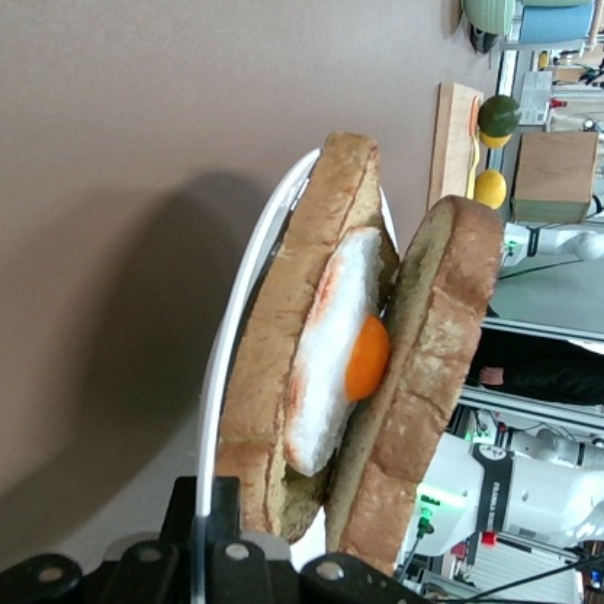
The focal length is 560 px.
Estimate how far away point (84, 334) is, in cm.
18.4
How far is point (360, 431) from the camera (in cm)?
19.2
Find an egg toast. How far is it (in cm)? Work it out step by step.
Position in the image: (301, 376)
Edge pixels: (250, 312), (459, 390)
Apparent span = sqrt((459 - 250)^2 + (390 - 312)^2) = 223 px
True span ≈ 7.0 cm
Depth = focal length * true span / apparent span = 560 * 7.0 / 223 = 17.6 cm
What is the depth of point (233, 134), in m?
0.249
